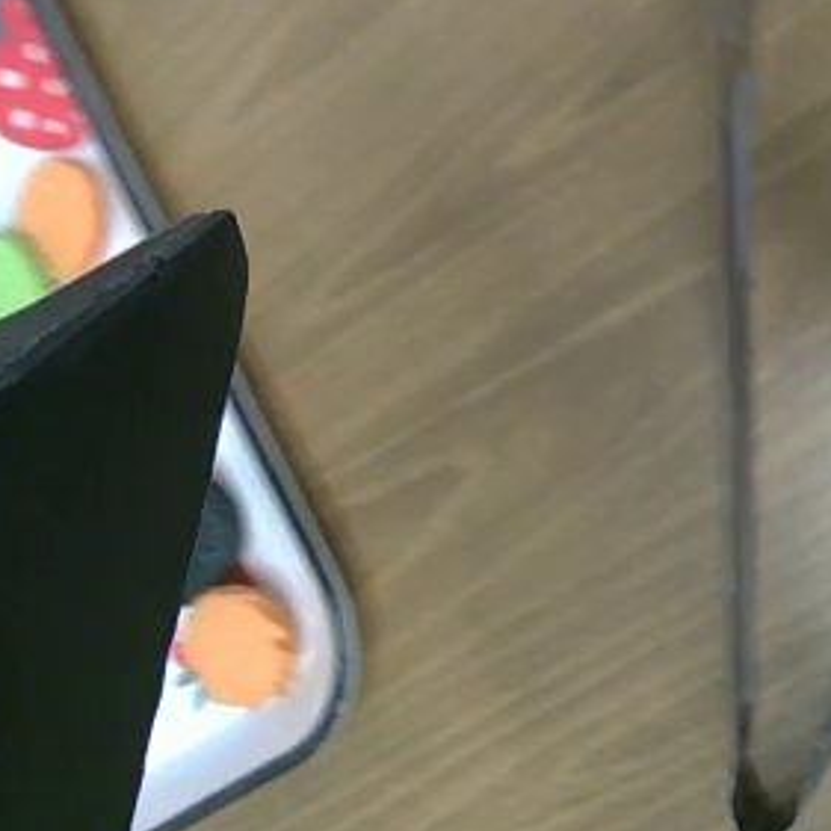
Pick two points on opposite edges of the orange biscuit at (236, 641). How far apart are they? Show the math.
Actual size ≈ 3.6 cm
Edges: (236, 587), (236, 705)
Size in pixels = 705 - 587 = 118 px
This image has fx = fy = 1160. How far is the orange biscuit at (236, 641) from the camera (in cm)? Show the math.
Distance = focal length * actual size / size in pixels = 1160 * 3.6 / 118 = 35.4 cm
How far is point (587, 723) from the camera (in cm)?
33.0
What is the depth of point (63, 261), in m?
0.395
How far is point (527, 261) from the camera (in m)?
0.354
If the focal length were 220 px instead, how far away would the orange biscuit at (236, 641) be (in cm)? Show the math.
Distance = focal length * actual size / size in pixels = 220 * 3.6 / 118 = 6.7 cm
